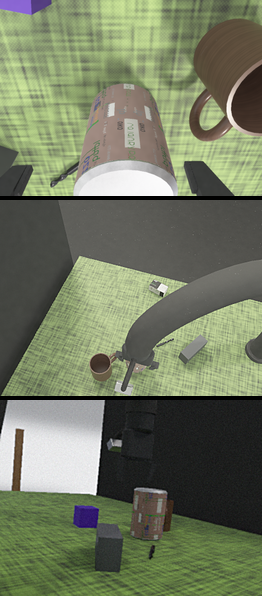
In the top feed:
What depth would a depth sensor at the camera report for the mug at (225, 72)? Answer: ~148 mm
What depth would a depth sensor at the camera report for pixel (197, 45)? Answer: ~202 mm
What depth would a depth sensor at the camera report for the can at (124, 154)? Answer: ~134 mm
